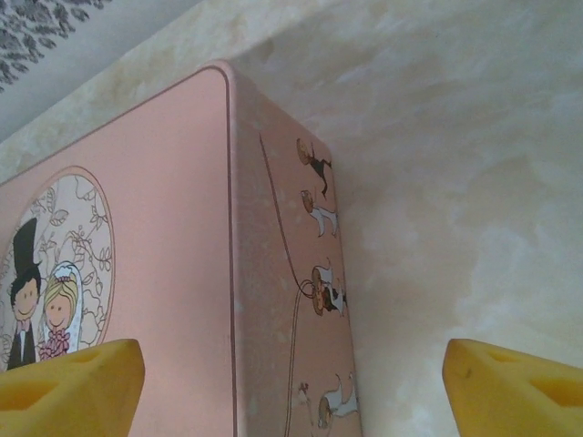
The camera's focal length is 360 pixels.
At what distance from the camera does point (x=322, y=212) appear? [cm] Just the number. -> 17.3
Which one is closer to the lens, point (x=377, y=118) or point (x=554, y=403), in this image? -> point (x=554, y=403)
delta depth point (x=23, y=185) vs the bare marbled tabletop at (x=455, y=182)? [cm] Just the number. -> 4.6
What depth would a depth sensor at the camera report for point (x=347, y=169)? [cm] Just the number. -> 19.5
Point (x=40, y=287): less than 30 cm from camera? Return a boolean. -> True
